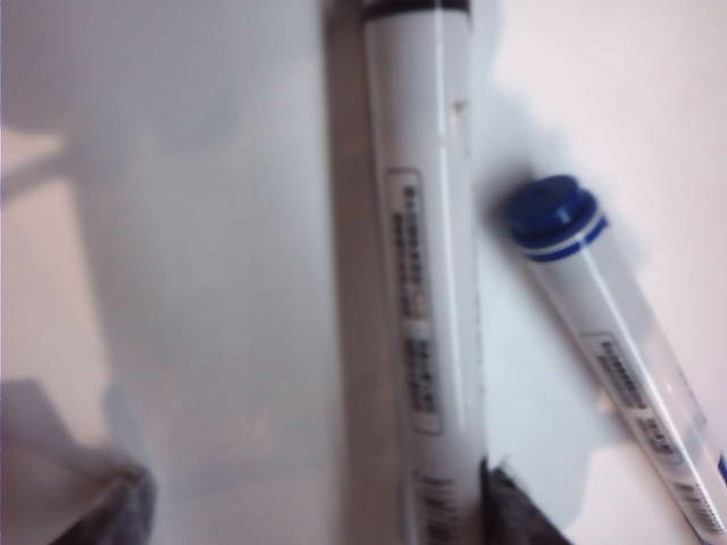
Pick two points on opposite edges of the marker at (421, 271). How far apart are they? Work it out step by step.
Actual size ≈ 1.3 cm
Edge pixels: (387, 273), (474, 270)
Size in the image = √((474 − 387)² + (273 − 270)²) = 87 px
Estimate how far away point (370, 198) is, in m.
0.088
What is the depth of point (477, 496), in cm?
8.7
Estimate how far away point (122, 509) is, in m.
0.082
